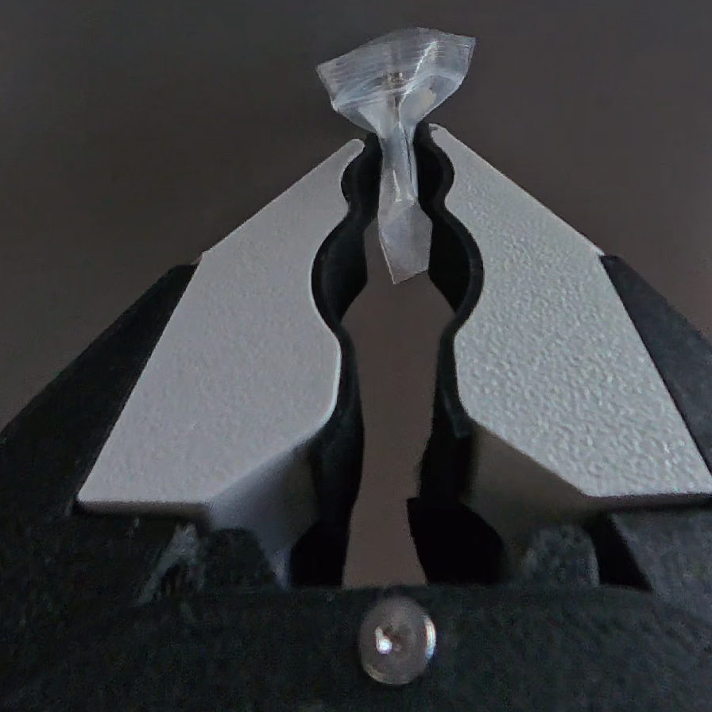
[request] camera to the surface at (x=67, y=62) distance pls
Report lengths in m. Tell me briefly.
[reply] Depth: 0.116 m.
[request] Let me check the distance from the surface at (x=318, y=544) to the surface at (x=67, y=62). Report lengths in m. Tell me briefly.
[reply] Just about 0.186 m.
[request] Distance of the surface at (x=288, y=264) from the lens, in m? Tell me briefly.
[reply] Maybe 0.096 m.
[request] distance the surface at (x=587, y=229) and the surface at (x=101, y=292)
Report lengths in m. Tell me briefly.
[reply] It's about 0.149 m.
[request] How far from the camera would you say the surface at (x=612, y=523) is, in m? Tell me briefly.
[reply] 0.067 m from the camera.
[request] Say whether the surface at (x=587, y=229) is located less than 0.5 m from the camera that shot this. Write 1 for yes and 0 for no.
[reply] 1
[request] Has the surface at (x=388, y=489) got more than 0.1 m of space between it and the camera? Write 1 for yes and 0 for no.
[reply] 1
